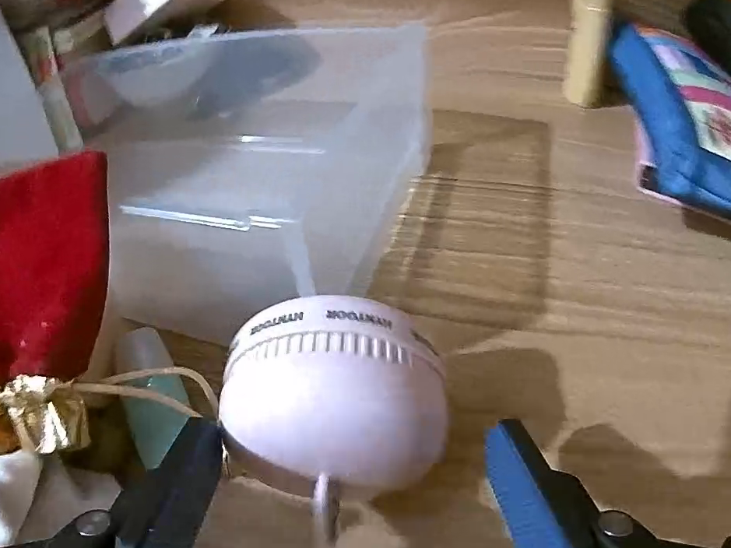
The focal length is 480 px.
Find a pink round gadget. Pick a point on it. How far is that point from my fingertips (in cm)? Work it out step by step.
Where the fingertips would meet: at (356, 441), depth ≈ 12.9 cm
Pink round gadget: at (335, 398), depth ≈ 9.9 cm
Forward = object depth - fingertip depth = 9.9 - 12.9 = -3.0 cm
Right of the fingertips ≈ -0.4 cm
Down from the fingertips ≈ -1.8 cm
Straight-line distance = √(forward² + right² + down²) = √((-3.0)² + (-0.4)² + (-1.8)²) = 3.5 cm
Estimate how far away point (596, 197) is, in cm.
23.0
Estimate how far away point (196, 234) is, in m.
0.135
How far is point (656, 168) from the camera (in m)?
0.185
